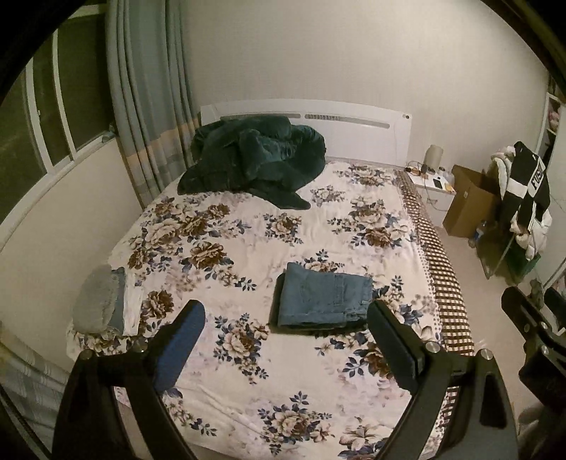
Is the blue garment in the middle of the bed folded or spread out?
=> It is folded.
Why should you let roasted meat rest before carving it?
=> Resting lets the juices settle back through the meat, so less runs out when you carve it.
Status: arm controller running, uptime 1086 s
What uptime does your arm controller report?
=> 1086 s
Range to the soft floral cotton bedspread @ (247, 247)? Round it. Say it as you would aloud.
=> Ninety-nine centimetres.
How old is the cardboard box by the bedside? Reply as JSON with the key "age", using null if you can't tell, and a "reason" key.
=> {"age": null, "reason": "A photo can't show how old the box is."}
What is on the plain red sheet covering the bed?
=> The bed cover isn't plain red; it's a pale one with a brown and dark floral pattern.
